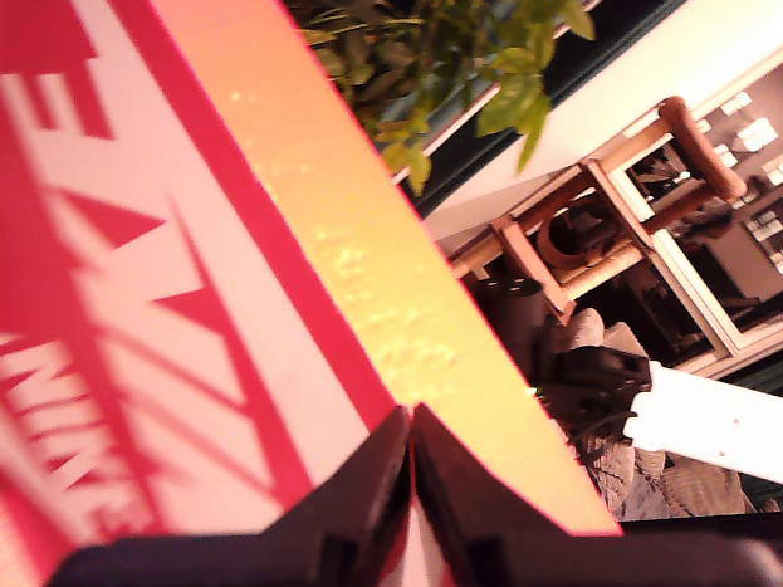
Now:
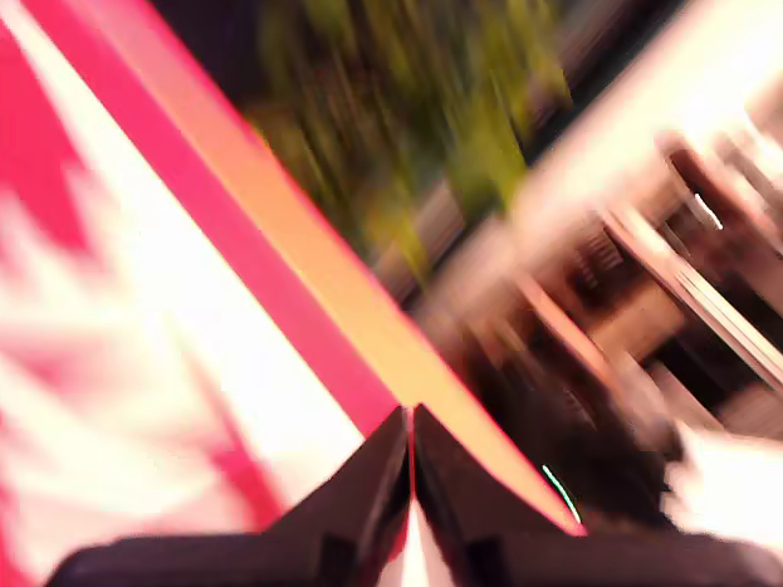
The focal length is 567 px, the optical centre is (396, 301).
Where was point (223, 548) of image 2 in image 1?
on the gripper
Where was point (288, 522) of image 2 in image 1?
on the gripper
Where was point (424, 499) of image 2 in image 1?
on the gripper
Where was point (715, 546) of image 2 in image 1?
on the gripper
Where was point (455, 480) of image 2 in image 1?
on the gripper
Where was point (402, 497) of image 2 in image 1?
on the gripper
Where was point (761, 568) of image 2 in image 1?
on the gripper
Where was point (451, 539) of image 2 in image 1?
on the gripper
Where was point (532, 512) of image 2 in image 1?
on the gripper
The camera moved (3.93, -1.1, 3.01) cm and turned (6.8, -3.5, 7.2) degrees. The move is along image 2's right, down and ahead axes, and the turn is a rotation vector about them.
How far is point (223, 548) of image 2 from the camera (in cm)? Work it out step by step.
Same point in image 1: it moves with the camera, so can't triangulate
Depth by eye ≈ 5.7 cm
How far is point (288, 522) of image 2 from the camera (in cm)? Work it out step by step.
Same point in image 1: it moves with the camera, so can't triangulate
Depth by eye ≈ 8.3 cm
